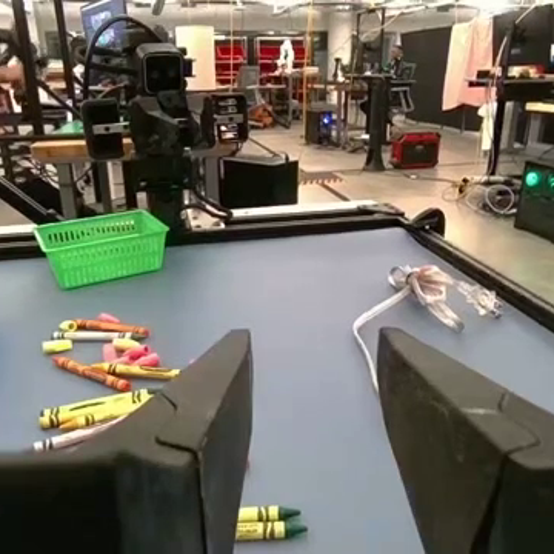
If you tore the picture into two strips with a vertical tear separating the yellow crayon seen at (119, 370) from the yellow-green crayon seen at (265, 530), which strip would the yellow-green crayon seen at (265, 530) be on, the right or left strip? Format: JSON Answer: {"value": "right"}
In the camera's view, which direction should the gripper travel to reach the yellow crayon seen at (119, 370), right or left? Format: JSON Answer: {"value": "left"}
